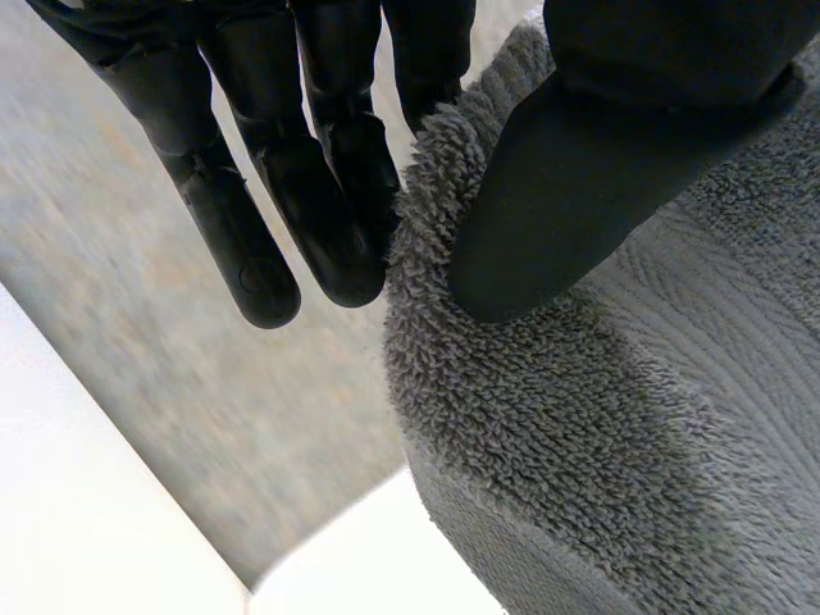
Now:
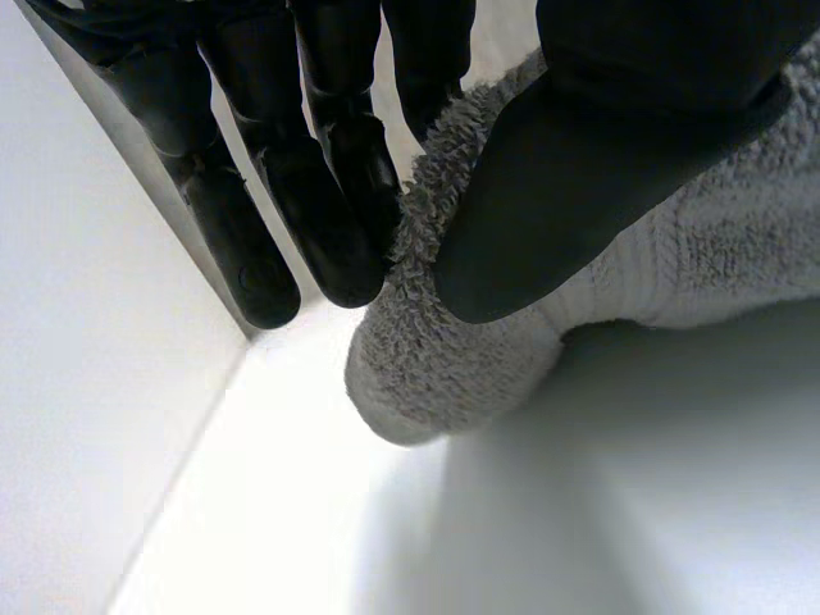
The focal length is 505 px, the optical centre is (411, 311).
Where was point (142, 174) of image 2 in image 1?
[136, 440]
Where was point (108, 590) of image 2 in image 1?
out of view
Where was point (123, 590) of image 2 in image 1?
out of view
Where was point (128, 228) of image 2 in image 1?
[129, 507]
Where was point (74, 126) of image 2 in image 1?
[77, 415]
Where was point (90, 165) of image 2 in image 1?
[92, 452]
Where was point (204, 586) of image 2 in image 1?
out of view
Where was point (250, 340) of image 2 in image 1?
[249, 586]
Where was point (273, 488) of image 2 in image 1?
out of view
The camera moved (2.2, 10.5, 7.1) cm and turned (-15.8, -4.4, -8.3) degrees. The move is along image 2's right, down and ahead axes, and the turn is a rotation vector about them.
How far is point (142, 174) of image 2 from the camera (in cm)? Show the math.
Match in image 1: (136, 440)
Lens distortion: small
Corrected for the turn = (136, 440) rotated by (15.8, 4.4, 8.3) degrees = (184, 261)
Parallax in y = 261 - 174 = 87 px
Pixels from centre = 261 - 311 = -50 px
Depth = (focal length * move down - pixels from centre * move ahead) / parallax = (505 * 10.5 - (-50) * 7.1) / 87 = (5302.5 - (-355)) / 87 = 5657.5 / 87 = 65.0 cm
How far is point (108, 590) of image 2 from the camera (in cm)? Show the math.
Match in image 1: out of view, so can't triangulate
Depth by eye: about 34.0 cm
